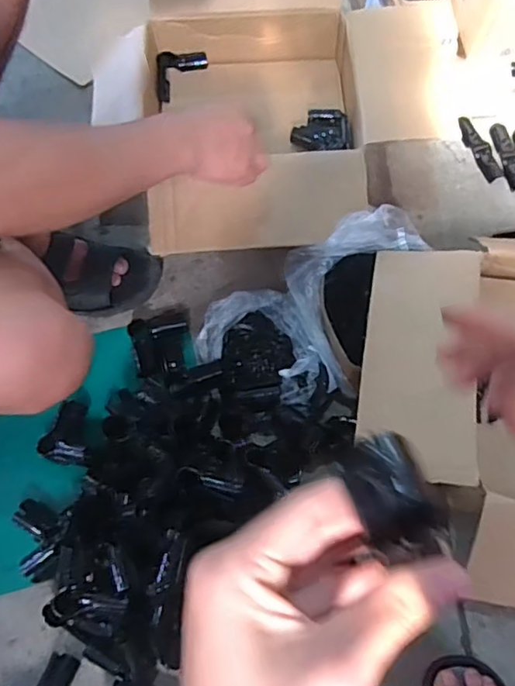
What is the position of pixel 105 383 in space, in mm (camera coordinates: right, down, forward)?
(-214, 57, 822)

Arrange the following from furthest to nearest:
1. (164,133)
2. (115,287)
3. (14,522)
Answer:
(115,287) > (14,522) > (164,133)

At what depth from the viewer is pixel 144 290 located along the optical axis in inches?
34.37

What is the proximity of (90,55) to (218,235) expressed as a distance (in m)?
0.54

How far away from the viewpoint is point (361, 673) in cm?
20.2

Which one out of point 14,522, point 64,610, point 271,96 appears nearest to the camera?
point 64,610

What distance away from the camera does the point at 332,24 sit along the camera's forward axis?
35.84 inches

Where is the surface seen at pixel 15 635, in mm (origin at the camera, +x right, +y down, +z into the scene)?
(-293, 354, 711)

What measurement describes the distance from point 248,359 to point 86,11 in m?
0.71

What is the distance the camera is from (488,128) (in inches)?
37.79

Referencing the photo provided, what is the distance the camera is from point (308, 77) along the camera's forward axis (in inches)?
37.83

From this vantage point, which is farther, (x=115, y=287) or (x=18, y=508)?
(x=115, y=287)

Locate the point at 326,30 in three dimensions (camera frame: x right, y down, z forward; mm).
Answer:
(113, -507, 916)

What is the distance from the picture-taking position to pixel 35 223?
0.49m

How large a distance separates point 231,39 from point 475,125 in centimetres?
43.7

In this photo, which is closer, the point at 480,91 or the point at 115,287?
the point at 115,287

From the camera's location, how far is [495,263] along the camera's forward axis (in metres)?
0.75

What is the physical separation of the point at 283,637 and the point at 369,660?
32 millimetres

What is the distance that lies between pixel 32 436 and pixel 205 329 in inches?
10.89

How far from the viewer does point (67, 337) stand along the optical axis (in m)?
0.48

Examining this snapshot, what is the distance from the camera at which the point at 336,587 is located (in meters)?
0.26

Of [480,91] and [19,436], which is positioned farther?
[480,91]

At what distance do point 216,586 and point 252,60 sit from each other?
0.94 m
